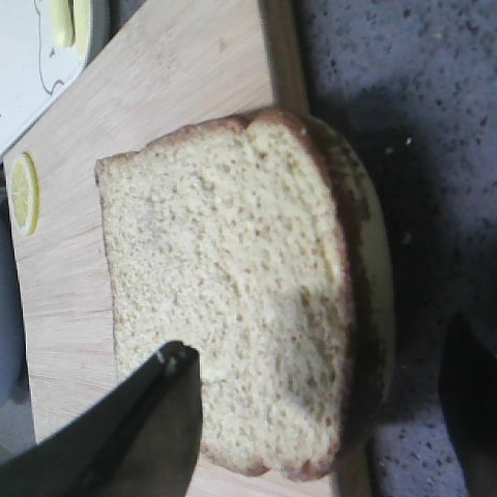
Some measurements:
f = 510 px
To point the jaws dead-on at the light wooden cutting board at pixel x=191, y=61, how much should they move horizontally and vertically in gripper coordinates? left 49 mm / up 65 mm
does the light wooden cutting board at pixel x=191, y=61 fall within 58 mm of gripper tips no
